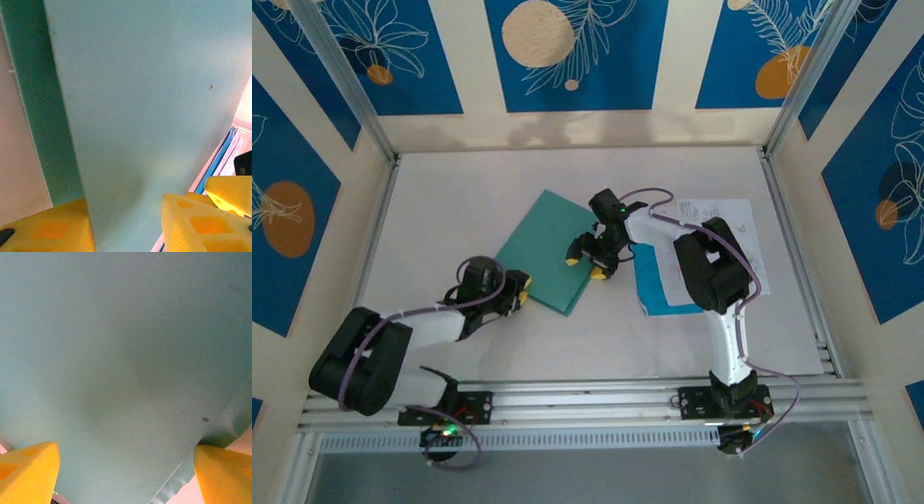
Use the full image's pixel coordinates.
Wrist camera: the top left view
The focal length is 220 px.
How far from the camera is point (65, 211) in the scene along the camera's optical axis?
7.5 cm

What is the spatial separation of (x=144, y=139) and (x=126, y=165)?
0.016 meters

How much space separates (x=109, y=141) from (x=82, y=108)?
2.1 centimetres

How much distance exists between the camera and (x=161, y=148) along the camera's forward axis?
13.0 centimetres

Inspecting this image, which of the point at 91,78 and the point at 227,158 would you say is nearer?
the point at 91,78

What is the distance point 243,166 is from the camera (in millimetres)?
261

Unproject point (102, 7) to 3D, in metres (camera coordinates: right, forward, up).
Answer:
(-0.006, 0.056, 0.031)

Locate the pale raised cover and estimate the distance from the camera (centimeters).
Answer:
(160, 91), 10.0 centimeters

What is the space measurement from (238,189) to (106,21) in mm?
167

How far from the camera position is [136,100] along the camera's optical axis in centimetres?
8.5

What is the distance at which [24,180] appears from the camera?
75mm

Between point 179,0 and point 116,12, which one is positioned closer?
point 116,12

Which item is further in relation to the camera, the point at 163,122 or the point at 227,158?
the point at 227,158

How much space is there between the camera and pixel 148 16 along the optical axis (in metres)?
0.072

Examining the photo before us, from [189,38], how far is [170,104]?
0.110 ft

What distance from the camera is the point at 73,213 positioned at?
74mm

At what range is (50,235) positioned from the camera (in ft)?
0.204

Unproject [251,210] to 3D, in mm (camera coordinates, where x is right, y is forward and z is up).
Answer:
(93, 158, -62)
